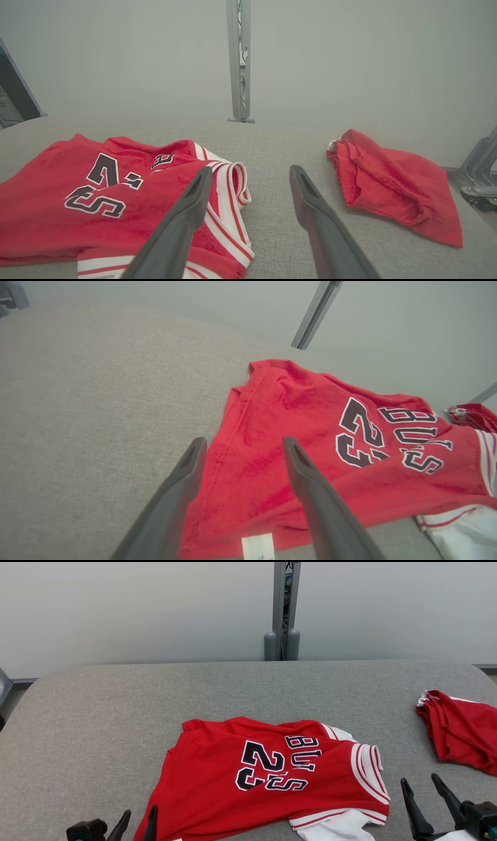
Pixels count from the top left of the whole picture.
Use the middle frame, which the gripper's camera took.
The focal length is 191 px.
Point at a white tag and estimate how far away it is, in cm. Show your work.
Position in the image: (258, 546)
Endpoints: (242, 549), (274, 545)
Span in pixels = √((274 − 242)² + (549 − 545)²) = 32 px
Real span ≈ 2.5 cm
Depth = focal length × real span ÷ span in pixels = 191 × 2.5 ÷ 32 = 14.9 cm
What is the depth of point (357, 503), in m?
0.187
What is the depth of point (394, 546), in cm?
18.9
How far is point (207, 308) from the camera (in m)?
0.633
